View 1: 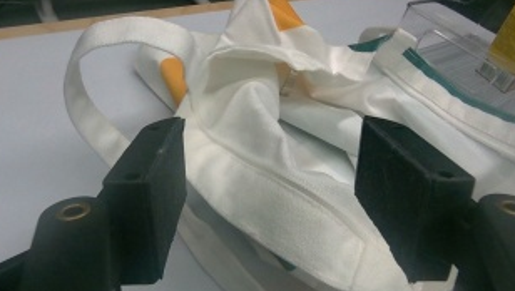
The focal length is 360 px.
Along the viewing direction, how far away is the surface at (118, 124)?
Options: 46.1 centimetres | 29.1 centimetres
29.1 centimetres
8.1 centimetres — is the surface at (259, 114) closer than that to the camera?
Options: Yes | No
No
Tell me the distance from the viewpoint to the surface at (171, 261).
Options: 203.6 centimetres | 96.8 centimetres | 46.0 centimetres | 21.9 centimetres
21.9 centimetres
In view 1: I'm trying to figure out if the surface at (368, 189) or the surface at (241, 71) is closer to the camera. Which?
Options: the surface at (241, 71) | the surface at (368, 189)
the surface at (368, 189)
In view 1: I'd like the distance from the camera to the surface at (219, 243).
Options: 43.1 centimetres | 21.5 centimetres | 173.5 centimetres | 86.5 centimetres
21.5 centimetres
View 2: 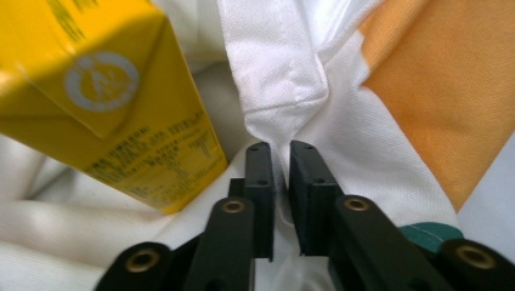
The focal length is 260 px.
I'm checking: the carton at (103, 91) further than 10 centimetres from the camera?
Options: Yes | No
No
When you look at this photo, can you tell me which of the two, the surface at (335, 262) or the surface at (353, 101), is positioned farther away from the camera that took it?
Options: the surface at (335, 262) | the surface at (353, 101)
the surface at (353, 101)
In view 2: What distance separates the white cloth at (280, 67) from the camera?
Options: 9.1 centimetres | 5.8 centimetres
9.1 centimetres
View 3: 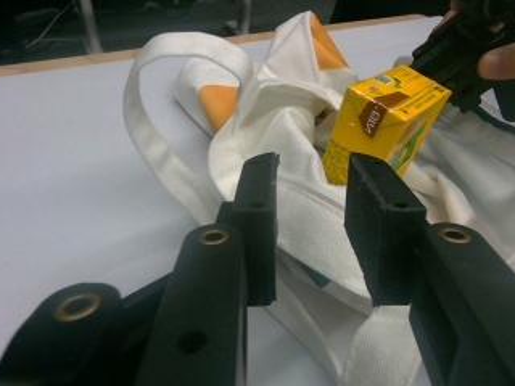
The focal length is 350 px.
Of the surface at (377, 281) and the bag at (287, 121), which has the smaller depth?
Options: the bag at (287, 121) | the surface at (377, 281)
the surface at (377, 281)
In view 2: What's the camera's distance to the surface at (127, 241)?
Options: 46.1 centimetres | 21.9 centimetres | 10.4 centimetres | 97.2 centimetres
10.4 centimetres
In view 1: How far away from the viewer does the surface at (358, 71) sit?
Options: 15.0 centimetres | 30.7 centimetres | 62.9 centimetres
30.7 centimetres
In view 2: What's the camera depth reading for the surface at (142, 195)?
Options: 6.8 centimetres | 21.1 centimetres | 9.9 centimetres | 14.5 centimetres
9.9 centimetres
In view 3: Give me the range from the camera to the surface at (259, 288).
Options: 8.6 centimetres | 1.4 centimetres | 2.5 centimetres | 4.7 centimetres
8.6 centimetres
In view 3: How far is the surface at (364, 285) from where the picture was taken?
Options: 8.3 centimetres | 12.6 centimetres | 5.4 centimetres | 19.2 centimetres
12.6 centimetres
